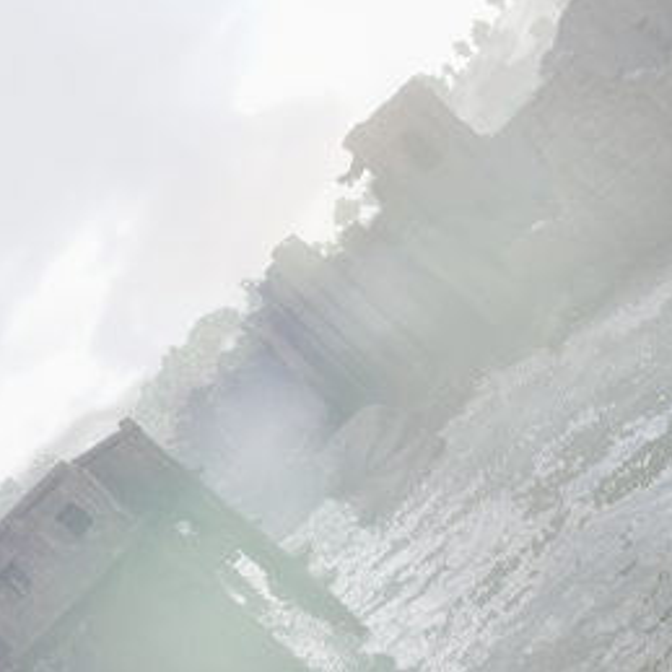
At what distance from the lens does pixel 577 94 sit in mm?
28769

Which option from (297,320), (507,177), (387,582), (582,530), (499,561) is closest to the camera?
(582,530)

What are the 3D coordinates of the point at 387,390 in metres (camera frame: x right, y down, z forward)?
(3.51, 3.96, 61.17)

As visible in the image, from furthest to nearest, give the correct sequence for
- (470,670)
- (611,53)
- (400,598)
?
1. (611,53)
2. (400,598)
3. (470,670)

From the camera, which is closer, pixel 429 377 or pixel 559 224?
pixel 559 224

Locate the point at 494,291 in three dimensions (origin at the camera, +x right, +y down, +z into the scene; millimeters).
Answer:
(7598, -2194, 41495)

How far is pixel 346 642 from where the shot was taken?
27.5 m

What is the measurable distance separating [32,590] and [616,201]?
23892 mm

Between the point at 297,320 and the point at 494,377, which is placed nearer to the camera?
the point at 494,377

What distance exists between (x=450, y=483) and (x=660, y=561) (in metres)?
18.6

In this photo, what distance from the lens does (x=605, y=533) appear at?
722 inches

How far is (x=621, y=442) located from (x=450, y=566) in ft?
21.5

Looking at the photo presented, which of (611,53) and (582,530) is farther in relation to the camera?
(611,53)

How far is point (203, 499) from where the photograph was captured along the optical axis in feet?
89.7

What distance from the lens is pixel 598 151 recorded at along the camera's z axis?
98.5 feet

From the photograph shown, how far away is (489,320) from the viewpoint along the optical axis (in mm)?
45873

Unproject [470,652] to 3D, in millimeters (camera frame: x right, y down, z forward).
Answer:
(2913, 7043, 18847)

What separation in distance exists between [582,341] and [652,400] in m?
9.68

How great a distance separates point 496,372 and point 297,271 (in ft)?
66.6

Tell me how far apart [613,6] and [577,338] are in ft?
49.9

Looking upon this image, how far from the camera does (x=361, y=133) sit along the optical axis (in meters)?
48.6

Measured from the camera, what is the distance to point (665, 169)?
28626 mm

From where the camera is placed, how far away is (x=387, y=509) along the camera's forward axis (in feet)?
130
